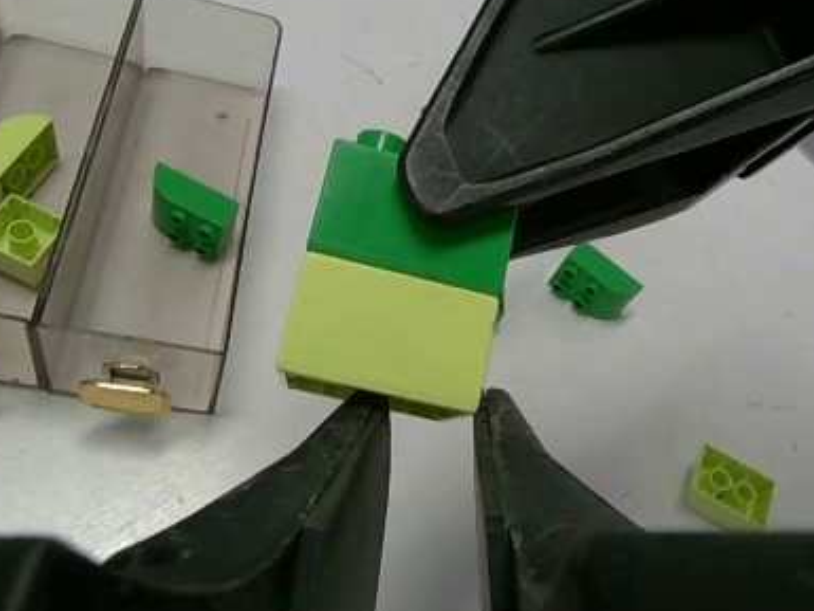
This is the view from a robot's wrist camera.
Query: A person stands across from the camera looking straight at it. To that person, is the pale yellow-green lego near [402, 337] on the left or right side of the small green brick near [13, 242]?
Result: left
Query: If this image loads line by line from the top down, which of the pale yellow-green lego near [402, 337] or the small green brick near [13, 242] appears on screen first?
Result: the small green brick
Query: Were this image turned on its side clockwise, would the pale yellow-green lego near [402, 337] be shown above or below the lime-green brick near [13, 157]?
Result: below
Query: In a coordinate system for this image where y increases upward, would the small green brick near [13, 242] get a higher y value than the pale yellow-green lego near [402, 337]?
Result: yes
Query: If someone wants the gripper to back off from the lime-green brick near [13, 157], which way, right or left, should they move it in the camera's view?
Result: right
Query: Which side of the gripper, right or left, faces toward the small green brick near [13, 242] in the camera image?
Result: left
